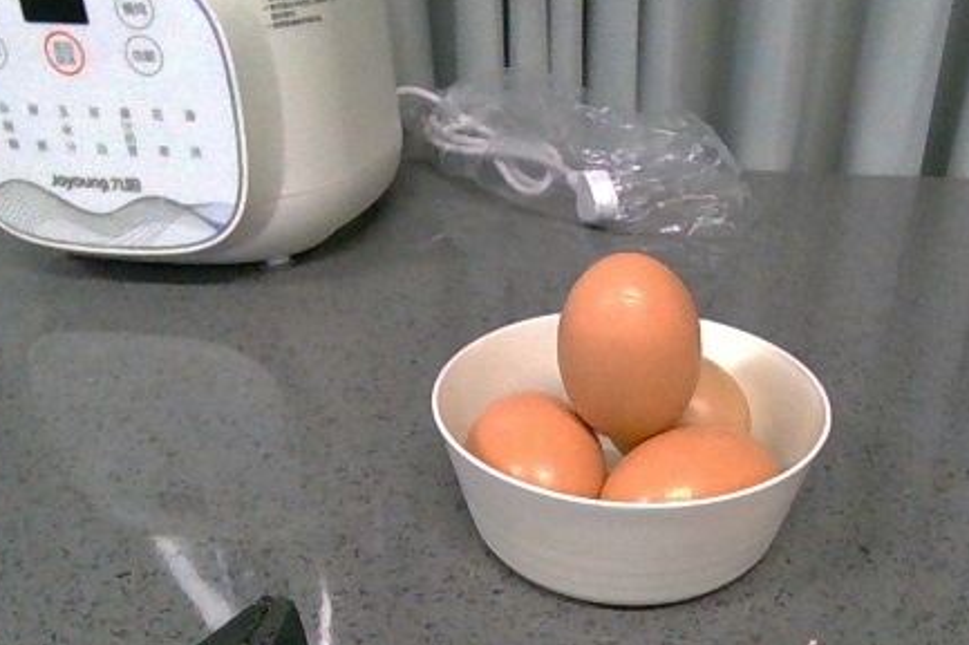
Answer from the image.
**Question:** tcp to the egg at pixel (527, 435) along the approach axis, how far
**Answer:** 5.8 in.

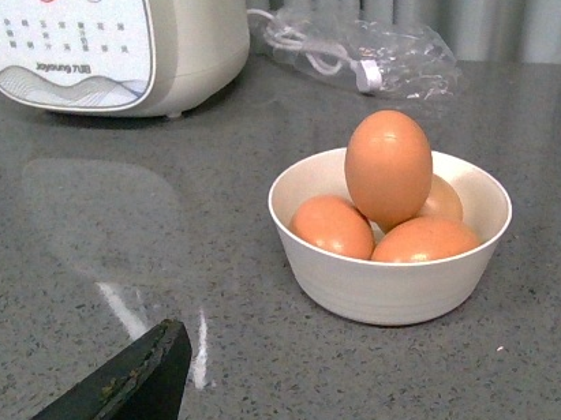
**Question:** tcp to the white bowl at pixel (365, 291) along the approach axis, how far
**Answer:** 4.3 in.

